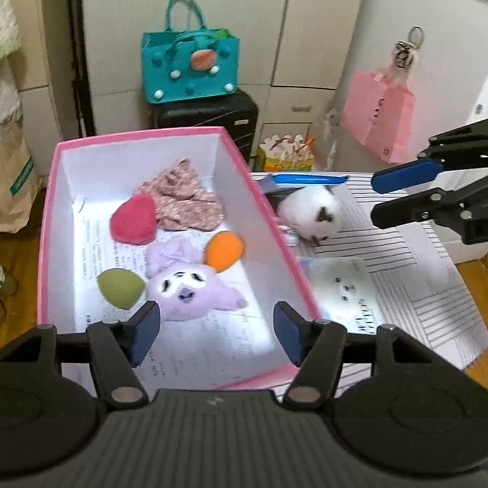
Would a person carrying the orange sponge over to the red felt heart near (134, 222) have to move it toward the right or the left side of the photo? -> Left
Answer right or left: where is the paper bag near (1, 189) relative to the red felt heart in the photo? -> Left
Suppose the orange sponge doesn't move. Would the paper bag near (1, 189) have to travel farther from the camera or closer to the camera to reach it? -> Closer
With the paper bag near (1, 189) as the destination, does the red felt heart travel closer to the camera or farther from the camera? -> Farther
The paper bag near (1, 189) needs to end up where the white plush near (311, 209) is; how far left/right, up/down and forward/back should it go by the camera's axes? (in centimetres) Roughly is fine. -> 85 cm right; 13 cm down; 49 cm back
In terms of width, is the red felt heart larger than 2.7 cm? (yes/no) -> Yes
